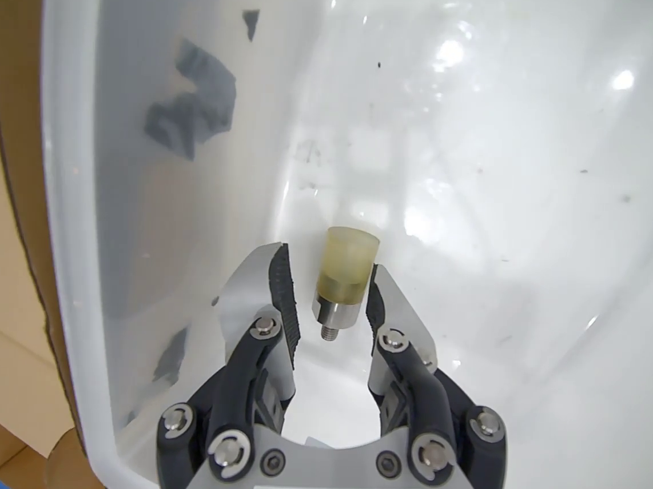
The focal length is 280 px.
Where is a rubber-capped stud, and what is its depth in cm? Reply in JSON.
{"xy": [344, 284], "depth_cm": 12.6}
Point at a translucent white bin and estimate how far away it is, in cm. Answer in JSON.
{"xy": [75, 250], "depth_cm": 6.4}
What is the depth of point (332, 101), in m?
0.121
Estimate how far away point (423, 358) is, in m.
0.083
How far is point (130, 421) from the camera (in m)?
0.101
